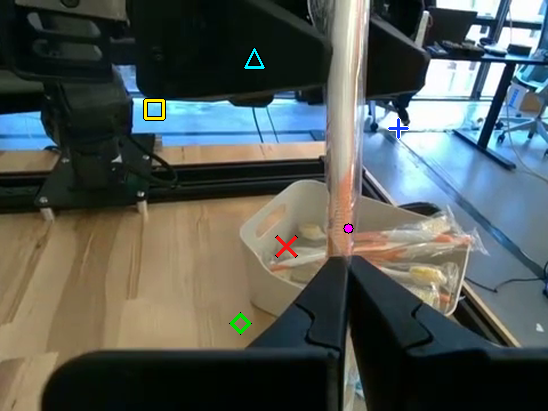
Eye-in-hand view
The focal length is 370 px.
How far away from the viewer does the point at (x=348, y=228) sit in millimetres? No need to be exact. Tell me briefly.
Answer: Around 105 millimeters.
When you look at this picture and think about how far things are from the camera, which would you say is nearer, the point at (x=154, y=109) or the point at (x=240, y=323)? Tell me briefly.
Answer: Looks like the point at (x=240, y=323).
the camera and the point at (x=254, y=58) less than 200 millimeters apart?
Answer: Yes.
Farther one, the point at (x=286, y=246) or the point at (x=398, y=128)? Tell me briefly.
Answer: The more distant is the point at (x=398, y=128).
